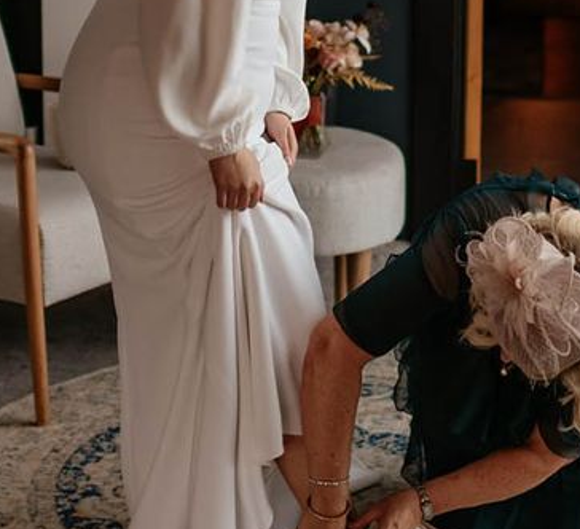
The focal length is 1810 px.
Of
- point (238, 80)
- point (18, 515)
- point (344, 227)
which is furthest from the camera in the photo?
point (344, 227)

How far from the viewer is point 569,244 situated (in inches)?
112

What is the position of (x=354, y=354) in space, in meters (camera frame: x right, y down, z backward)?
(0.10, 0.14, -2.91)

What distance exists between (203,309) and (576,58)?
641cm

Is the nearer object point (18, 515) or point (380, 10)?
point (18, 515)

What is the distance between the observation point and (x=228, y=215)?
2.86 meters

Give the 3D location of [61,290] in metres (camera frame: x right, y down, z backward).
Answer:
(-0.51, 0.06, -4.11)

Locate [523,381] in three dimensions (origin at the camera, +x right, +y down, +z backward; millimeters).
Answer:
(400, 201, -3101)

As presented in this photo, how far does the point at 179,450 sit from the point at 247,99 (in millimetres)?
590

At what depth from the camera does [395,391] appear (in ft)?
10.9

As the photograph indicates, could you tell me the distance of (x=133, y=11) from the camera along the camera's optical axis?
2848 millimetres

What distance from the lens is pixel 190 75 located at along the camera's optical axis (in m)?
2.76

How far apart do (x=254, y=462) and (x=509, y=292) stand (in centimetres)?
51

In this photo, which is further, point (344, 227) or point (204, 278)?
point (344, 227)

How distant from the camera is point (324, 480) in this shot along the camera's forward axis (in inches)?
115

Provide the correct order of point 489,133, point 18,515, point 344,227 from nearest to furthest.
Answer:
point 18,515
point 344,227
point 489,133

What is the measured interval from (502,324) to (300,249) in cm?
41

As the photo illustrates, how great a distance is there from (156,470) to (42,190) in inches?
54.5

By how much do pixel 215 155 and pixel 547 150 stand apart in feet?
13.9

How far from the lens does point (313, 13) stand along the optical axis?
17.6 ft

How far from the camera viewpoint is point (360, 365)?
2.93 meters

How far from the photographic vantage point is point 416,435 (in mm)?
3349

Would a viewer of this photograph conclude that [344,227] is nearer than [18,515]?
No
